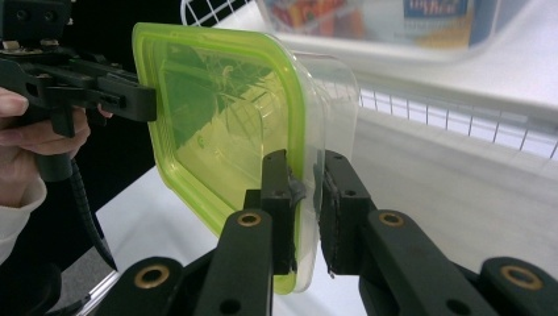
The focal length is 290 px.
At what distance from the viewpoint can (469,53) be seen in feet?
0.488

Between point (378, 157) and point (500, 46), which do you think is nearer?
point (500, 46)

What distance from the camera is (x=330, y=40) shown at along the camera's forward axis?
210 millimetres

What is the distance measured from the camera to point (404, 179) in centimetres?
32.9

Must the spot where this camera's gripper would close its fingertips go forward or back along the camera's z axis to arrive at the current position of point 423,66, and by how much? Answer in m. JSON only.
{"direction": "forward", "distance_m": 0.049}

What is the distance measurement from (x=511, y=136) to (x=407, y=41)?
0.796 feet

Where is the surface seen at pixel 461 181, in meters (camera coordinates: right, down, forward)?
(0.195, 0.025, 0.304)

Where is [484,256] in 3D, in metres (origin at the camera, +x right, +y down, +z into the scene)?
(0.183, 0.087, 0.251)

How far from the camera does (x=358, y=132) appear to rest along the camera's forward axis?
15.99 inches

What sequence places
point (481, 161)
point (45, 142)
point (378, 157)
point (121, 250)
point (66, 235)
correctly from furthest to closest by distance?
1. point (66, 235)
2. point (121, 250)
3. point (378, 157)
4. point (481, 161)
5. point (45, 142)

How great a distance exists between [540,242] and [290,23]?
11.10 inches

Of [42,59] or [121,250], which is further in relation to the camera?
[121,250]

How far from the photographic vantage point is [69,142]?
0.242 metres

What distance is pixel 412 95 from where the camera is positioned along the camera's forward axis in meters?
0.164

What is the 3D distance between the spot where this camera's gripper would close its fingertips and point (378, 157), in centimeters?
27.8

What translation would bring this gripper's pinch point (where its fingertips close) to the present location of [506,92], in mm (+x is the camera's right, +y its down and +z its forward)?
(95, -36, 17)

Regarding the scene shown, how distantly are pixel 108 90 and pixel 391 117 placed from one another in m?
0.343

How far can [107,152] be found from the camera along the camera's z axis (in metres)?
1.054

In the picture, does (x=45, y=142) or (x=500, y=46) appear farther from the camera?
(x=45, y=142)

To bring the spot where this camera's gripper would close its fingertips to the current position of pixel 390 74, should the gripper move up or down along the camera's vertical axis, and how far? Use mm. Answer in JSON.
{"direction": "up", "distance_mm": 56}

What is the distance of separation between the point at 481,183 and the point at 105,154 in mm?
1139

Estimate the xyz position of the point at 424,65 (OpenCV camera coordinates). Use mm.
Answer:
(83, -53, 162)

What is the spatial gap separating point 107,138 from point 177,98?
101.9 cm

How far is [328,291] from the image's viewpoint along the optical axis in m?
0.292

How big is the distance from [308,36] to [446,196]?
21.8cm

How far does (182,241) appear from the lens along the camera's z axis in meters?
0.402

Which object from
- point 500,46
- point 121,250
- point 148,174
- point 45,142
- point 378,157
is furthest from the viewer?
point 148,174
